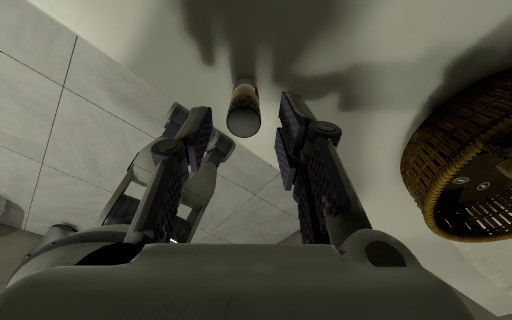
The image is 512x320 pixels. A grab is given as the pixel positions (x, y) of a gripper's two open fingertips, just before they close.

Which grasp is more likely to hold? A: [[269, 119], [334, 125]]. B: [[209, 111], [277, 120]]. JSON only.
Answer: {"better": "B", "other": "misses"}

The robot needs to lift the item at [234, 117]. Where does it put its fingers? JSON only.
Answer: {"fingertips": [[216, 103], [273, 107]]}

